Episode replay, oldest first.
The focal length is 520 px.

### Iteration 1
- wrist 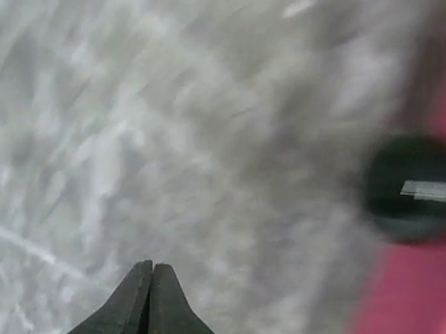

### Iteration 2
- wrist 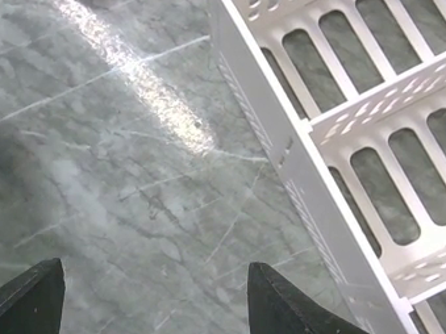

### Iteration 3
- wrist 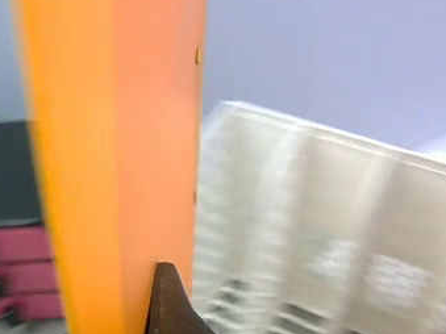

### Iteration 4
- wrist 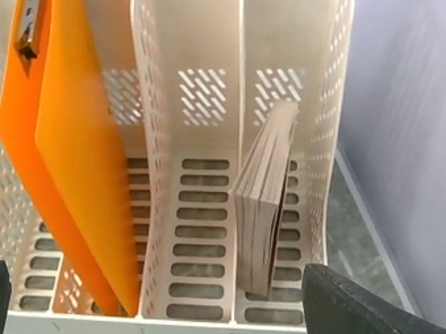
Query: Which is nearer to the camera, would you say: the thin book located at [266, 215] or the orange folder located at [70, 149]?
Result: The orange folder.
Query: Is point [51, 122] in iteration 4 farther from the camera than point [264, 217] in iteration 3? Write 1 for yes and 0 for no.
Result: 0
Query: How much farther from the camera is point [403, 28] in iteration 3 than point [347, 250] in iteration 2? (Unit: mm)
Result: 405 mm.
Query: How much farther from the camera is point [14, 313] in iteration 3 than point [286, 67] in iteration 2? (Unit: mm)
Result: 290 mm.
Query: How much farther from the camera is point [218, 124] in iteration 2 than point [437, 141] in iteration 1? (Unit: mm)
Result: 172 mm.
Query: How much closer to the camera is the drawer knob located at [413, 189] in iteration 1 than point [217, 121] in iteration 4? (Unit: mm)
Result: 466 mm.
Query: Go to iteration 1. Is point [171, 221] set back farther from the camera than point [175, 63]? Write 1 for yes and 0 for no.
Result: 1
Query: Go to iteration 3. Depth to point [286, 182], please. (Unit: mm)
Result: ~540 mm.
